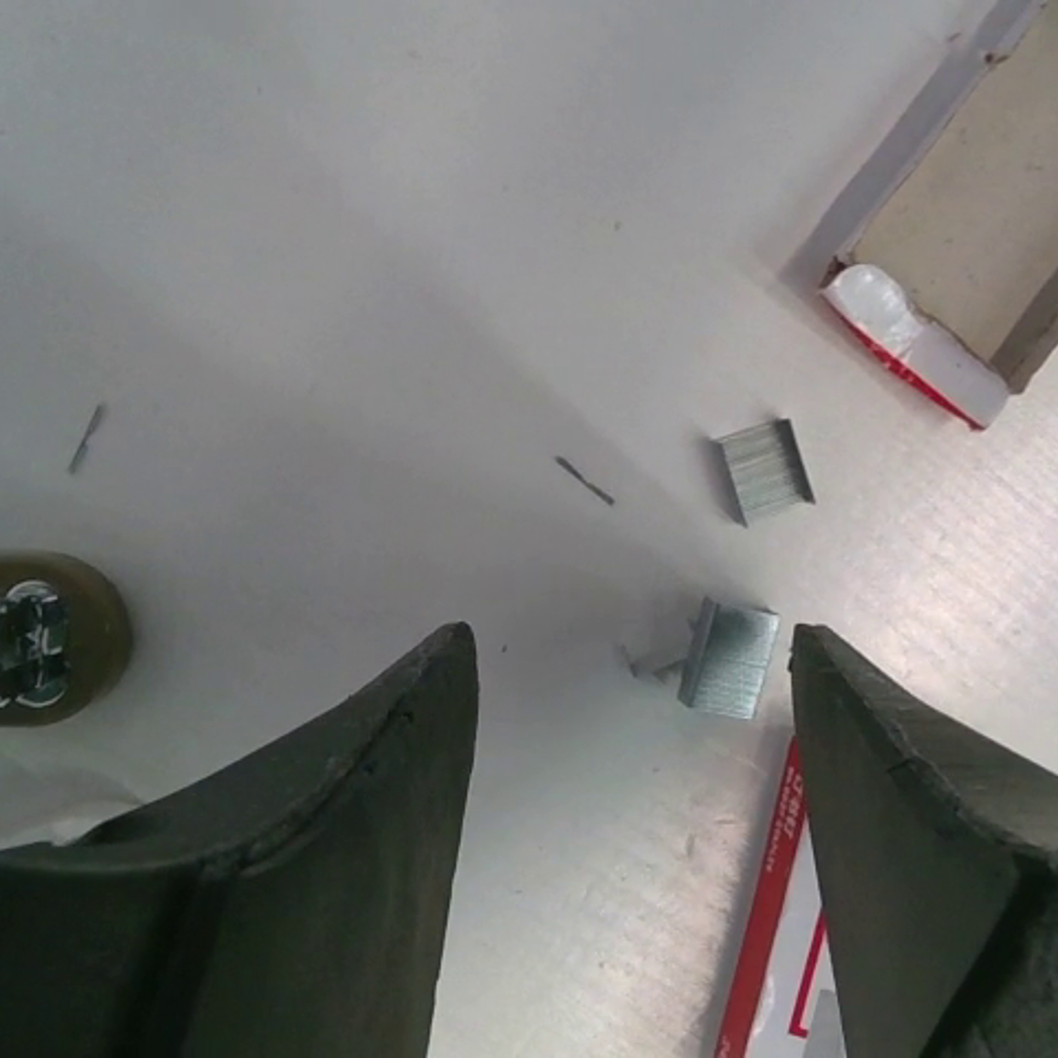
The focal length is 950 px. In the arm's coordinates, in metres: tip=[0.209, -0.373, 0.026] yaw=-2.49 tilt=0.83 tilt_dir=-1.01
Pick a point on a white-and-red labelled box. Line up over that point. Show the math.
White-and-red labelled box: pixel (779, 1012)
Spot straight below the gripper: (626, 632)
Offset right in the image ≈ 0.025 m
Offset up in the image ≈ -0.066 m
Image right, in the arm's axes = (cos(yaw), sin(yaw)) = (cos(-2.49), sin(-2.49)) = (-0.795, -0.606)
Image up, in the arm's axes = (-sin(yaw), cos(yaw)) = (0.606, -0.795)
Move = offset right × image right + offset up × image up = 0.025 × (-0.795, -0.606) + (-0.066) × (0.606, -0.795) = (-0.060, 0.037) m
New position = tip + move = (0.209, -0.373) + (-0.060, 0.037) = (0.149, -0.336) m
Length of the move = √((-0.060)² + 0.037²) = 0.070 m
Already lined up (within 0.02 m)? 0.070 ≥ 0.02, so no
